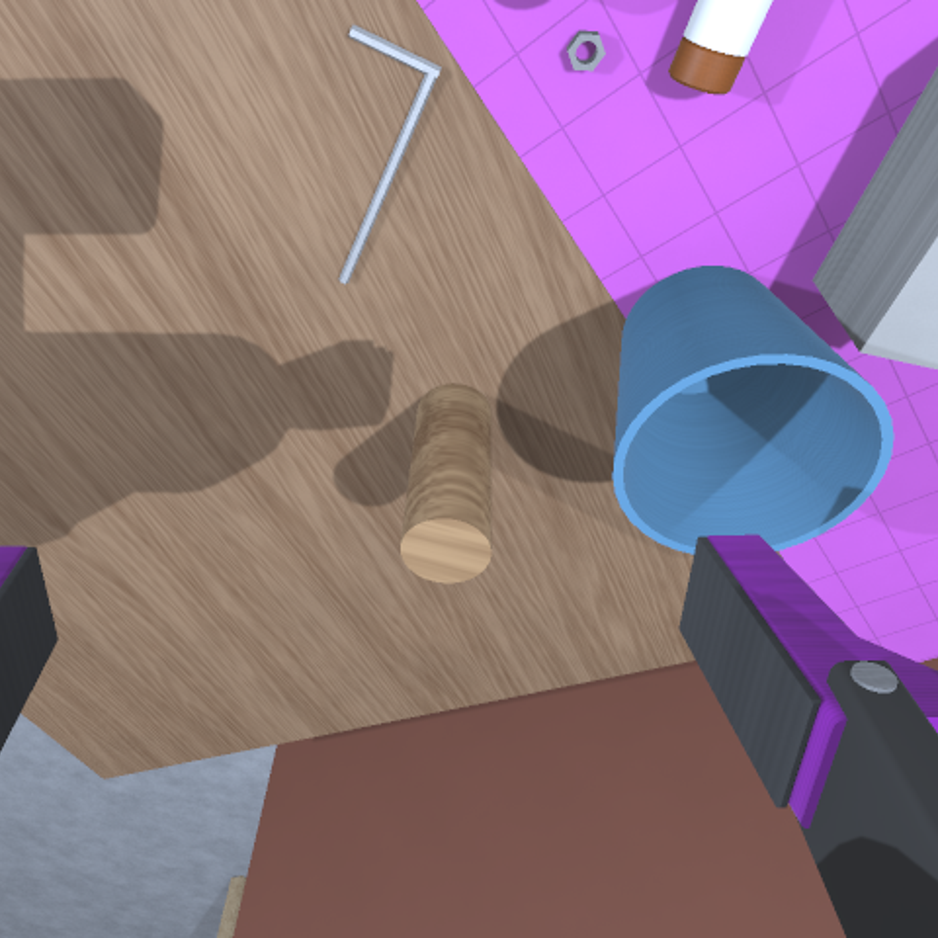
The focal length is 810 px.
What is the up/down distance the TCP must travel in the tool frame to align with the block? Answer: 1.3 inches up
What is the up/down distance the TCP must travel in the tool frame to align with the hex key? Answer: 1.9 inches up
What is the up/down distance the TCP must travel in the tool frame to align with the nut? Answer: 2.8 inches up
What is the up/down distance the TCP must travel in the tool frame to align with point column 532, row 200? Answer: 1.1 inches up
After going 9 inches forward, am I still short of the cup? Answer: no
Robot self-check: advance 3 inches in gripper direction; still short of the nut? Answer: yes
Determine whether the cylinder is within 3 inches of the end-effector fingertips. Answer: no
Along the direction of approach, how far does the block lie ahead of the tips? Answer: 4.8 inches
